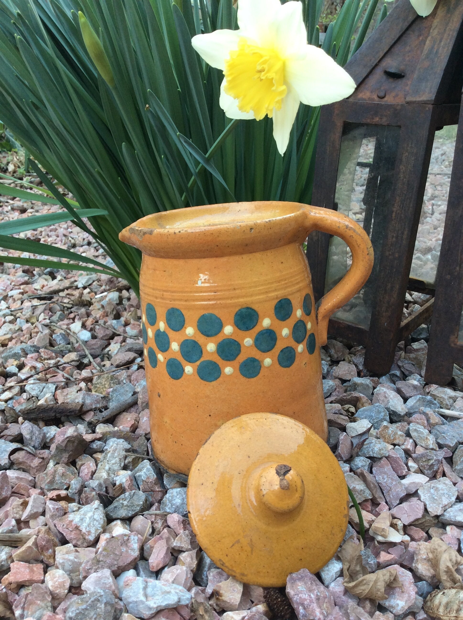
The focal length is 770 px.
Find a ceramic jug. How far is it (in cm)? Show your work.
Pixel: (234, 317)
Edge pixels: (175, 471), (279, 203)
Apparent span = √((279 - 175)² + (471 - 203)²) = 287 px
Actual span ≈ 21.0 cm
Depth = focal length · actual span / apparent span = 770 · 21.0 / 287 = 56.3 cm
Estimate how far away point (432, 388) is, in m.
0.72
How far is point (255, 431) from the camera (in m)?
0.53
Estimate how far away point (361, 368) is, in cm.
76.5
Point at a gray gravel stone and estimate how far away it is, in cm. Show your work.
Pixel: (128, 505)
Edge pixels: (106, 514), (147, 498)
Apparent span = √((147 - 106)² + (514 - 498)²) = 44 px
Actual span ≈ 3.2 cm
Depth = focal length · actual span / apparent span = 770 · 3.2 / 44 = 56.0 cm
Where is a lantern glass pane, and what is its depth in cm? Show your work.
Pixel: (362, 206)
Edge pixels: (349, 322), (371, 124)
Apparent span = √((371 - 349)² + (322 - 124)²) = 199 px
Actual span ≈ 18.3 cm
Depth = focal length · actual span / apparent span = 770 · 18.3 / 199 = 70.8 cm
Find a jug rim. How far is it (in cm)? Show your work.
Pixel: (217, 230)
Edge pixels: (119, 237), (305, 221)
Apparent span = √((305 - 119)² + (237 - 221)²) = 187 px
Actual span ≈ 13.2 cm
Depth = focal length · actual span / apparent span = 770 · 13.2 / 187 = 54.4 cm
